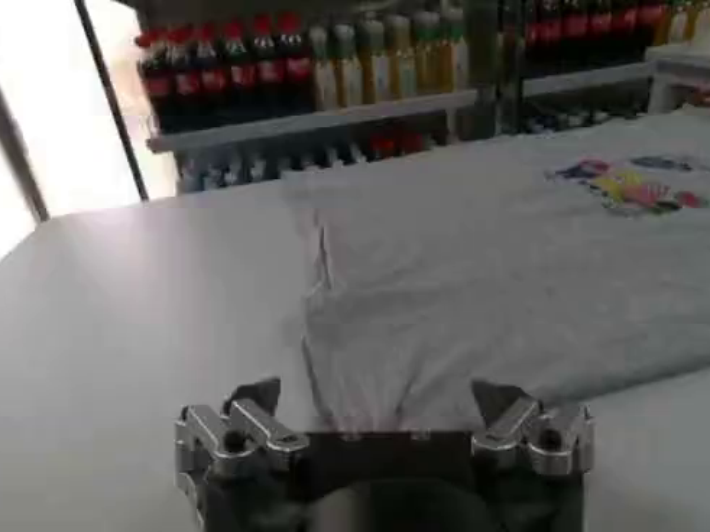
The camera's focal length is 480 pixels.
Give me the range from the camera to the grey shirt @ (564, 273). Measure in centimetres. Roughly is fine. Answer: Its depth is about 32 centimetres.
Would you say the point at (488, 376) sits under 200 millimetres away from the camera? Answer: no
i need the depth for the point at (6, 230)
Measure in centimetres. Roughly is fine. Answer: Around 197 centimetres.
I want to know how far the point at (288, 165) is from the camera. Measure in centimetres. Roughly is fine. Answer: Roughly 140 centimetres from the viewpoint.
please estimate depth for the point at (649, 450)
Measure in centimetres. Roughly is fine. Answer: Estimated at 19 centimetres.
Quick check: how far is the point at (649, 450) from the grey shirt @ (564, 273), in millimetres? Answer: It's about 145 millimetres.
